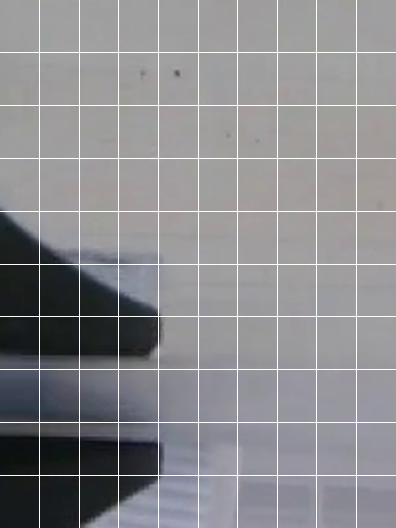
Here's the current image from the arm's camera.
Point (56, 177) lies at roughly three hundred thirty-two millimetres from the camera.
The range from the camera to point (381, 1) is three hundred millimetres.
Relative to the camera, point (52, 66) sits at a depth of three hundred twenty-two millimetres.
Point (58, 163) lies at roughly three hundred thirty-one millimetres from the camera.
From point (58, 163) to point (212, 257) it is fifty-six millimetres.
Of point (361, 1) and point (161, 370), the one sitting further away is point (361, 1).
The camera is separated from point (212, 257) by three hundred thirty-one millimetres.
